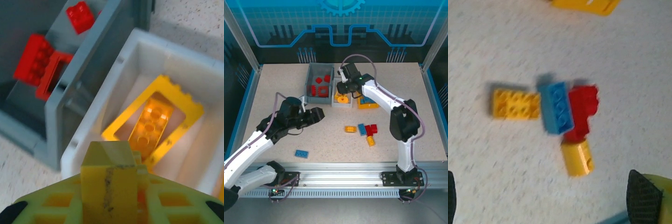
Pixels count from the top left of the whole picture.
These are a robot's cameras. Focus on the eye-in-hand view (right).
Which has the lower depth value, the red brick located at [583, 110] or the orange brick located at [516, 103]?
the orange brick
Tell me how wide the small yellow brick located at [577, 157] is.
roughly 4 centimeters
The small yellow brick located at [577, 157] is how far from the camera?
roughly 39 centimeters
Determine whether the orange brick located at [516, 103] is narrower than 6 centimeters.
yep
